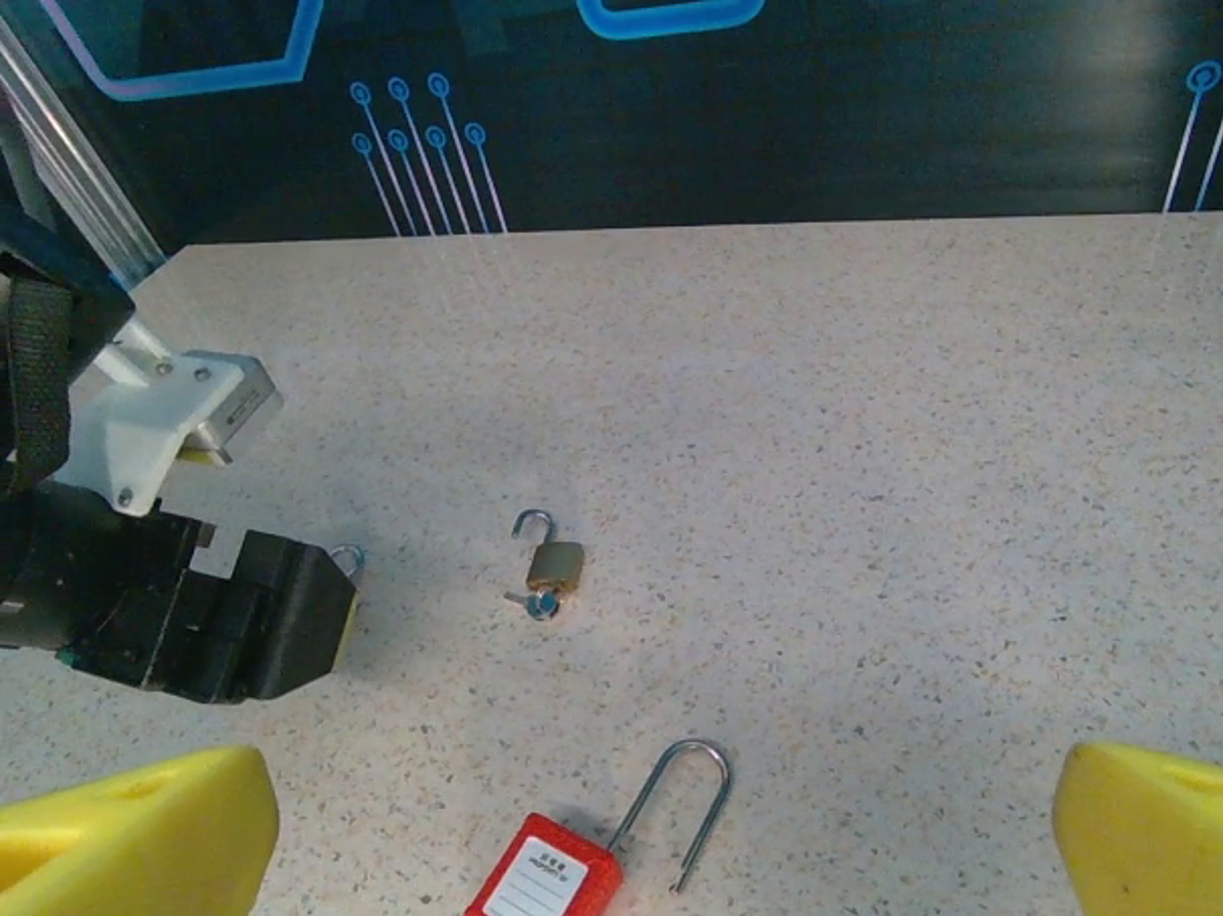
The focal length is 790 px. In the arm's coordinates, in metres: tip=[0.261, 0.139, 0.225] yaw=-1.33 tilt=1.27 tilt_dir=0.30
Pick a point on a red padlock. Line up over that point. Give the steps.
Red padlock: pixel (536, 910)
Where the gripper would land: below the picture
Offset right in the picture ≈ -0.078 m
Offset up in the picture ≈ 0.054 m
Picture right, in the arm's axes = (cos(yaw), sin(yaw)) = (cos(-1.33), sin(-1.33)) = (0.238, -0.971)
Picture up, in the arm's axes = (-sin(yaw), cos(yaw)) = (0.971, 0.238)
Move = offset right × picture right + offset up × picture up = -0.078 × (0.238, -0.971) + 0.054 × (0.971, 0.238) = (0.034, 0.089) m
New position = tip + move = (0.261, 0.139) + (0.034, 0.089) = (0.295, 0.228) m
Distance to move = √(0.034² + 0.089²) = 0.095 m
Lined up already (within 0.02 m)? 0.095 ≥ 0.02, so no
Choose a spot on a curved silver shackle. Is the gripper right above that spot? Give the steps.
Curved silver shackle: pixel (676, 749)
Where the gripper would land: below the picture
Offset right in the picture ≈ -0.030 m
Offset up in the picture ≈ 0.118 m
Picture right, in the arm's axes = (cos(yaw), sin(yaw)) = (cos(-1.33), sin(-1.33)) = (0.238, -0.971)
Picture up, in the arm's axes = (-sin(yaw), cos(yaw)) = (0.971, 0.238)
Move = offset right × picture right + offset up × picture up = -0.030 × (0.238, -0.971) + 0.118 × (0.971, 0.238) = (0.107, 0.057) m
New position = tip + move = (0.261, 0.139) + (0.107, 0.057) = (0.368, 0.196) m
Distance to move = √(0.107² + 0.057²) = 0.121 m
Lined up (within 0.02 m)? 0.121 ≥ 0.02, so no
